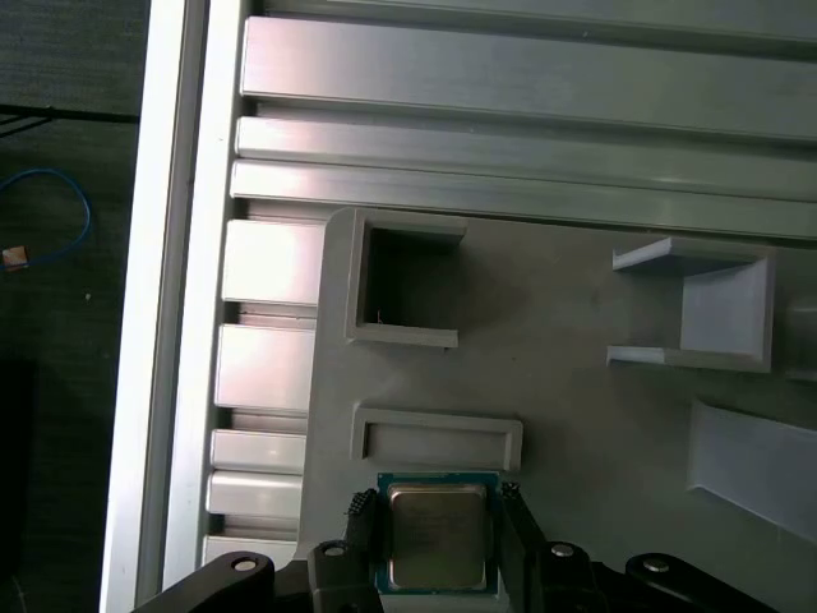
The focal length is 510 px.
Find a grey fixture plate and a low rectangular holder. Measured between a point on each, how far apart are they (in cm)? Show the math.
Grey fixture plate: pixel (575, 436), depth ≈ 18.7 cm
Low rectangular holder: pixel (437, 438), depth ≈ 17.7 cm
Gap in the image plane ≈ 5.2 cm
Depth gap = 18.7 − 17.7 = 1.0 cm
Straight-line distance = √(gap in the image plane² + depth gap²) = √(5.2² + 1.0²) = 5.3 cm
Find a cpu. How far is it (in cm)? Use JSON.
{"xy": [437, 538], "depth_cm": 14.3}
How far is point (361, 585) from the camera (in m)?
0.09
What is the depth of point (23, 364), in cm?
100.4
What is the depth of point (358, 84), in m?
0.20
